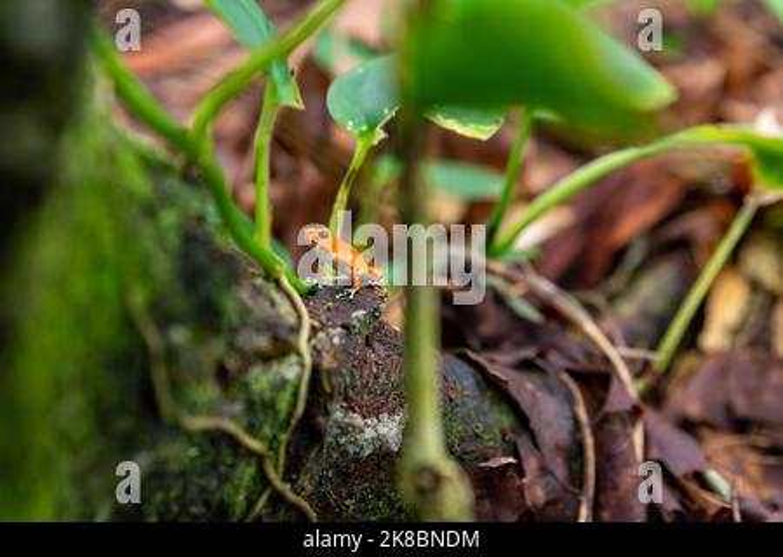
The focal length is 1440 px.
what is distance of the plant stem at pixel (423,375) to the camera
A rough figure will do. 28 centimetres
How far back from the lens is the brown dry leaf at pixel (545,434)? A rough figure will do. 41 centimetres
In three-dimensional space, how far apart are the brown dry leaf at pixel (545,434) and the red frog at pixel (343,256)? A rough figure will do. 8 centimetres
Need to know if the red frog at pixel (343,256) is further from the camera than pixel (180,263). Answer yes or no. Yes
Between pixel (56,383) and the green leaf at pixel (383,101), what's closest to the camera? Pixel (56,383)
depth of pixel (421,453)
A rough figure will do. 28 centimetres
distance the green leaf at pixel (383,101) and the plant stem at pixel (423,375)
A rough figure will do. 13 centimetres
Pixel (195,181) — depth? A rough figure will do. 31 centimetres
